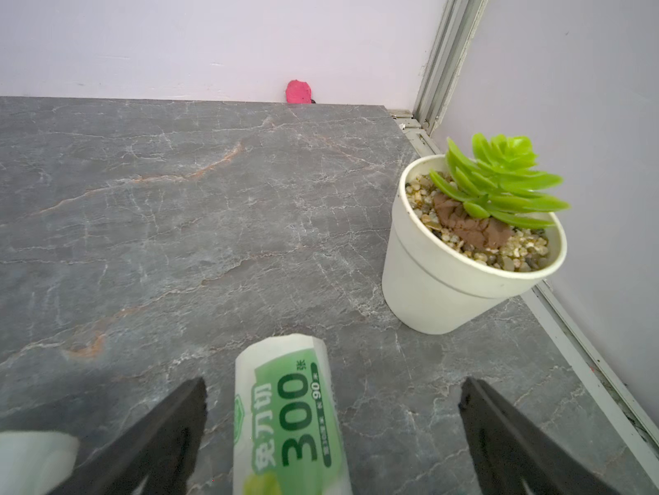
Tell me if the point at column 424, row 381 is beyond 40 cm from the camera. True or false?
False

The point at column 502, row 91 or the point at column 306, row 310, farther from camera?
The point at column 502, row 91

Need depth of the point at column 29, row 343 from the camera.
About 16.2 cm

